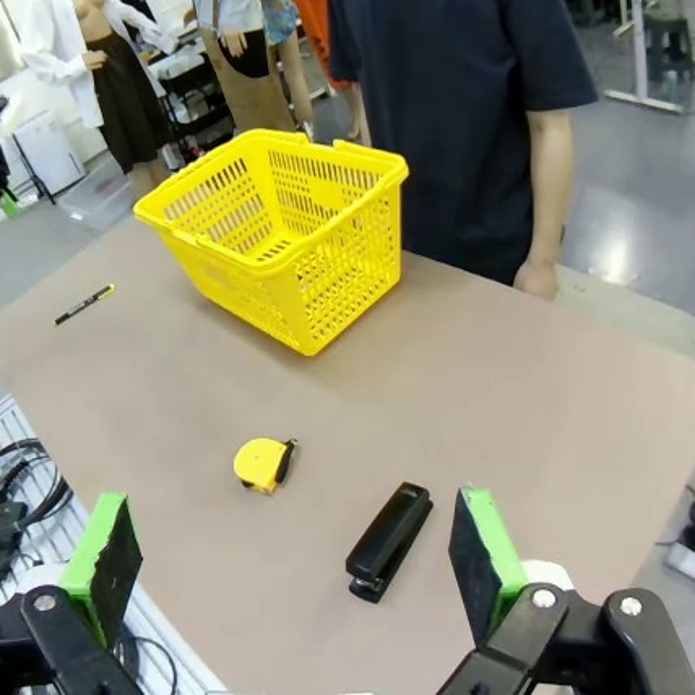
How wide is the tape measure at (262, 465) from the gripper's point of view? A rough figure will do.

64 millimetres

